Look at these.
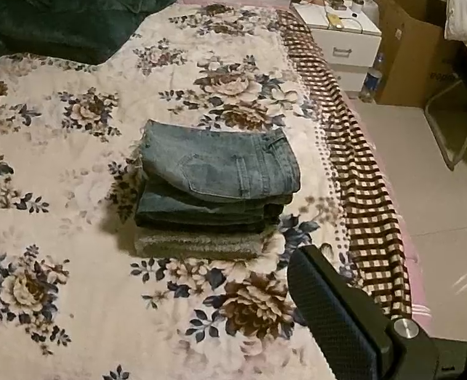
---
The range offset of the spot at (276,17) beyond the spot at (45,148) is 70.2 centimeters.
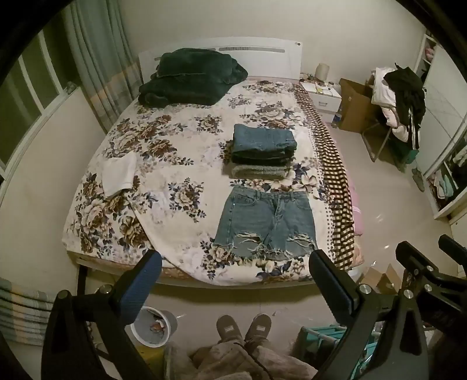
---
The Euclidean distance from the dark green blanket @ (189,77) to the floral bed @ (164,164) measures 83.9 centimeters.
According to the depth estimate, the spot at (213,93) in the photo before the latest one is 115.6 centimeters from the camera.
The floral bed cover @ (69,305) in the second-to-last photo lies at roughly 67.2 centimeters from the camera.
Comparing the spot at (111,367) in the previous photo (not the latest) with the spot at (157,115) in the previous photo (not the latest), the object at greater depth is the spot at (157,115) in the previous photo (not the latest).
